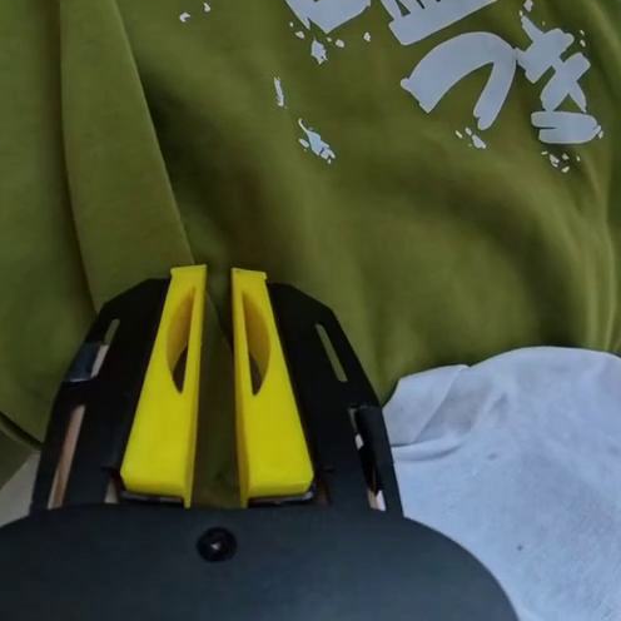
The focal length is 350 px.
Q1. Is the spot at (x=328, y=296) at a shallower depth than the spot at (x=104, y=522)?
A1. No

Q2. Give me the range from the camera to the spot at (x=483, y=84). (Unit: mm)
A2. 195 mm

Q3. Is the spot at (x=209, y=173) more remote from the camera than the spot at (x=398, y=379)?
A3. No

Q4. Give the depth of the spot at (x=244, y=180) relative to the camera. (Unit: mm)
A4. 161 mm

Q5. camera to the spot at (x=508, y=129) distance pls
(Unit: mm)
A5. 205 mm

